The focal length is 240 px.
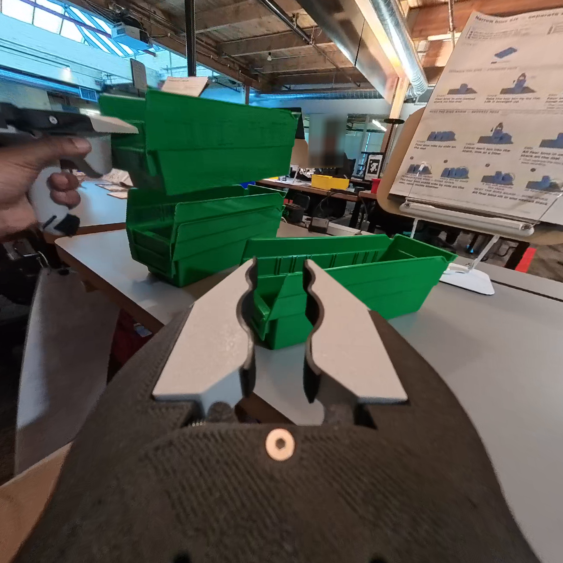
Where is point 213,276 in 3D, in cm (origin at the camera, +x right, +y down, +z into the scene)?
(-11.7, -0.9, 40.8)

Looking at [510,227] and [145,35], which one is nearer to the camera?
[510,227]

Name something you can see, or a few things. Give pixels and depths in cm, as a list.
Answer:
- tabletop (456, 365): 28.3 cm
- separate green bin (350, 274): 25.5 cm
- instruction sheet (493, 122): 44.5 cm

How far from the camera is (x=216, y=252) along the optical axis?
391 millimetres

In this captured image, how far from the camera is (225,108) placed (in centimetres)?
29.0

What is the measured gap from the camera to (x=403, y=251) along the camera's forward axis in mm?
406

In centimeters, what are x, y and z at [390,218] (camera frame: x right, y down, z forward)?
(100.3, -57.9, 217.5)

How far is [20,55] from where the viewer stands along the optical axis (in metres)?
4.272

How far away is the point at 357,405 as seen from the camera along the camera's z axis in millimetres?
63

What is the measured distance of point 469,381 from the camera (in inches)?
10.33

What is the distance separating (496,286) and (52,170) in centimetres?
78.6

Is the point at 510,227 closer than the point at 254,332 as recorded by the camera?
No

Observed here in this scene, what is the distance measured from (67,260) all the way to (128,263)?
132 millimetres

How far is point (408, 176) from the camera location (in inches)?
19.74

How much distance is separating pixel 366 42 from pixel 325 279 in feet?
17.893

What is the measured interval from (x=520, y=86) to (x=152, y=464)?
0.732m

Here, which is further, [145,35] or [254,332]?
[145,35]

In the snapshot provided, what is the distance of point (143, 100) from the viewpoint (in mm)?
297
